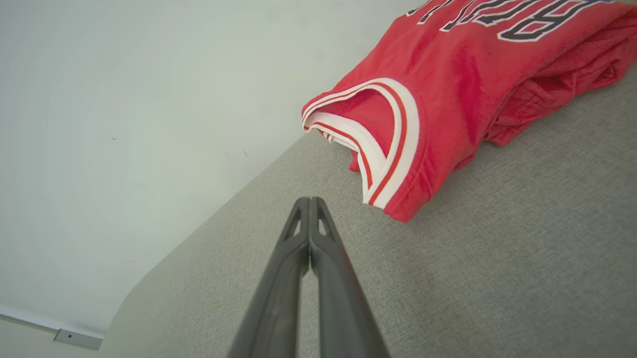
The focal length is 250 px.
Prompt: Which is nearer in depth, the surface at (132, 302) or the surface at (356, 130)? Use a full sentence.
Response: Of the two, the surface at (132, 302) and the surface at (356, 130), the one nearest the camera is the surface at (356, 130).

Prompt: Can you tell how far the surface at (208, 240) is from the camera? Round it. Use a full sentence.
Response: The surface at (208, 240) appears at a camera distance of 16 in.

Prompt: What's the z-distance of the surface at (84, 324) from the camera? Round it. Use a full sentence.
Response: The surface at (84, 324) is at a depth of 35 in.

